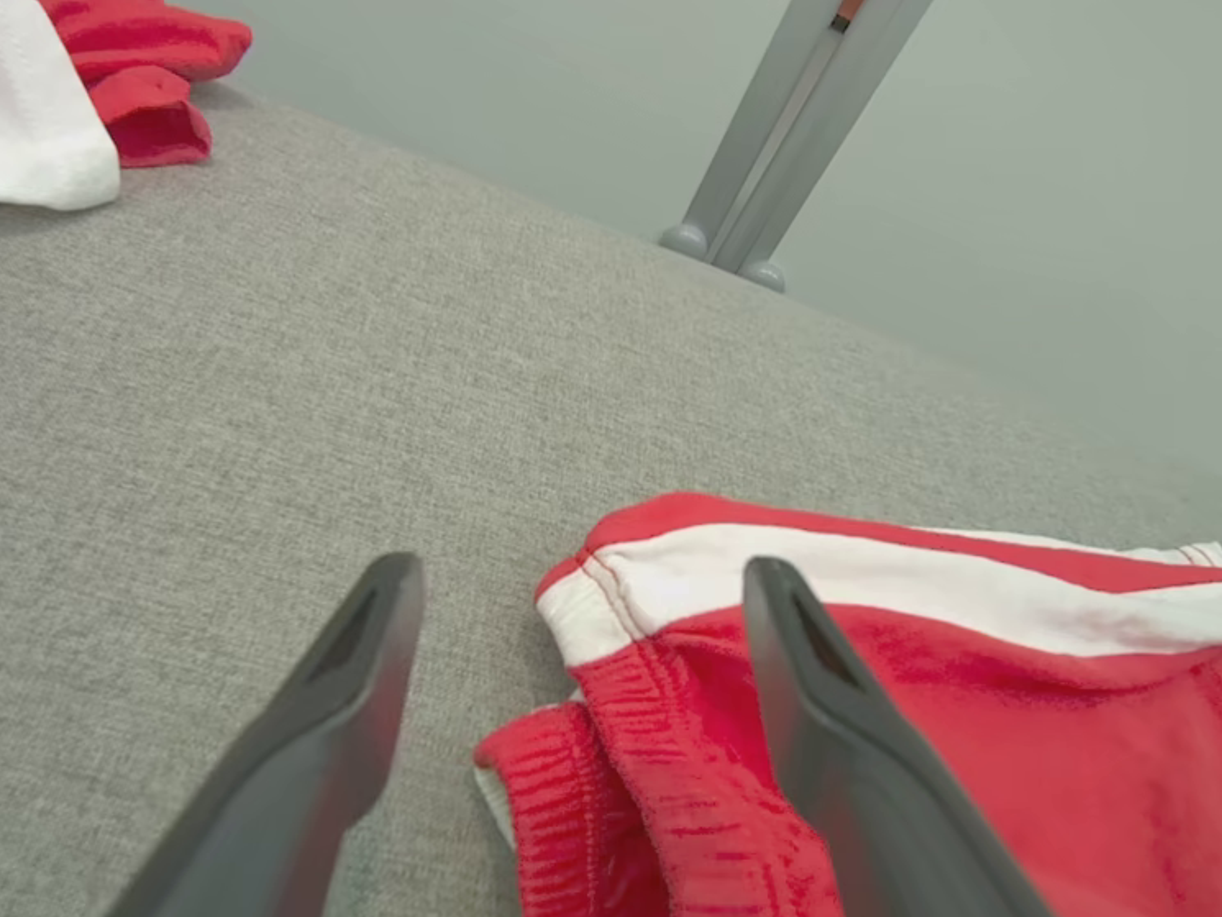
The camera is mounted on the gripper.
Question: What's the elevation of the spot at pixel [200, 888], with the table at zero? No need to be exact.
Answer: 8 cm.

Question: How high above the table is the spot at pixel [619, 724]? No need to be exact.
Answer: 3 cm.

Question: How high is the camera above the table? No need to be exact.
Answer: 15 cm.

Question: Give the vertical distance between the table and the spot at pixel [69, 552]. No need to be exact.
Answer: 0 cm.

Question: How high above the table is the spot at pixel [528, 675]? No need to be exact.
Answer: 0 cm.

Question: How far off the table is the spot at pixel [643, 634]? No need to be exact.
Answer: 3 cm.

